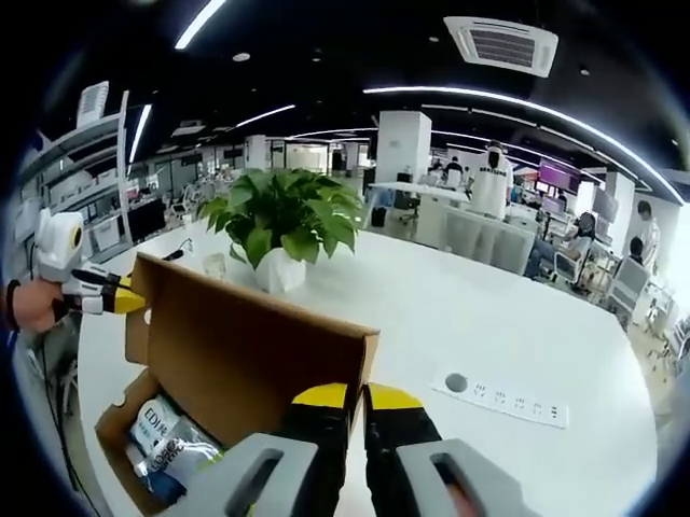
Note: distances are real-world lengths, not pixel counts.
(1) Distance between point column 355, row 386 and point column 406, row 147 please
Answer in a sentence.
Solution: It comes to 5.43 m.
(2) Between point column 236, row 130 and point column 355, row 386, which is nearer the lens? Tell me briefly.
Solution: Point column 355, row 386.
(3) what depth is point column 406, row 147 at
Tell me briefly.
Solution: Roughly 4.47 m.
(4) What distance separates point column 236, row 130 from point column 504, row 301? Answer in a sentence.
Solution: I get 7.04 m.
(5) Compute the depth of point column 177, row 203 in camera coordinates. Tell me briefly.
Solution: Looks like 3.58 m.
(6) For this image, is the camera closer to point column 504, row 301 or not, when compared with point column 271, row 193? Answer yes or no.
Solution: no
